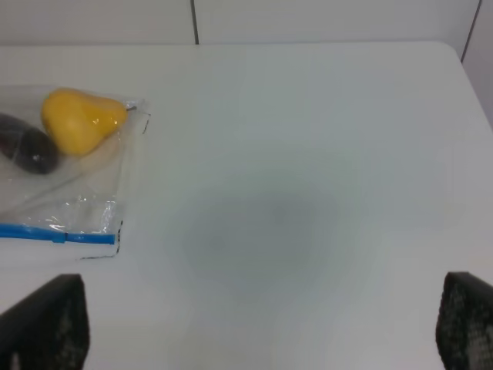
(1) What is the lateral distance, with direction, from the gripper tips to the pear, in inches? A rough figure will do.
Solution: 7in to the left
